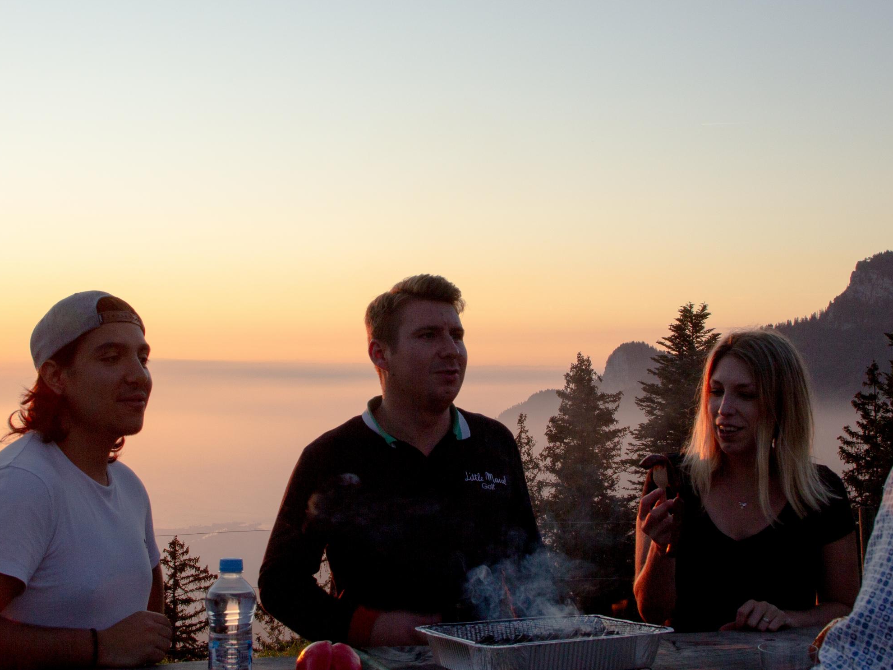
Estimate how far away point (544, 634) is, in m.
2.496
